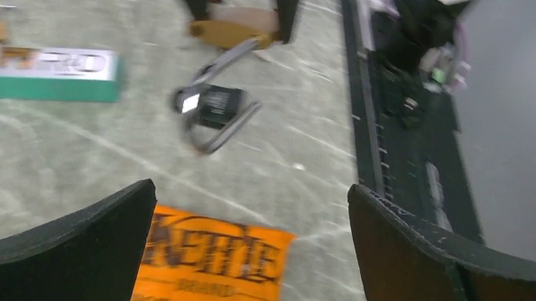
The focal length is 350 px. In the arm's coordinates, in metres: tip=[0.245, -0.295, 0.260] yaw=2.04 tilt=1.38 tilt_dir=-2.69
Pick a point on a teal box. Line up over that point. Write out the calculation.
Teal box: at (56, 75)
Going straight down, the gripper lands at: (231, 272)
Offset right in the picture ≈ -0.209 m
Offset up in the picture ≈ 0.201 m
Picture right, in the arm's axes = (cos(yaw), sin(yaw)) = (cos(2.04), sin(2.04)) = (-0.452, 0.892)
Picture up, in the arm's axes = (-sin(yaw), cos(yaw)) = (-0.892, -0.452)
Move = offset right × picture right + offset up × picture up = -0.209 × (-0.452, 0.892) + 0.201 × (-0.892, -0.452) = (-0.085, -0.277) m
New position = tip + move = (0.245, -0.295) + (-0.085, -0.277) = (0.160, -0.572) m
Length of the move = √((-0.085)² + (-0.277)²) = 0.290 m
Lined up to begin with (within 0.02 m)? 0.290 ≥ 0.02, so no
